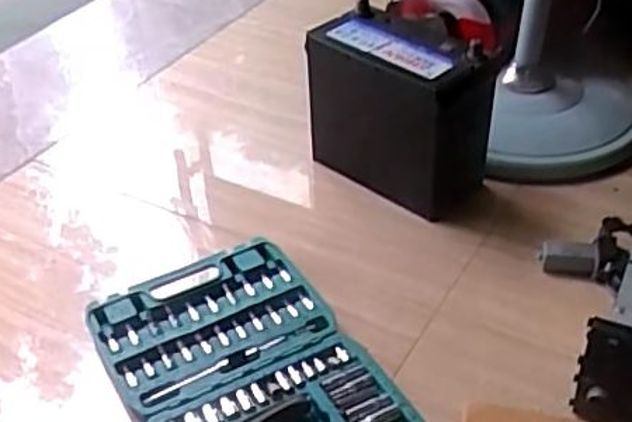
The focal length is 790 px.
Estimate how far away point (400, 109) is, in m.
0.995
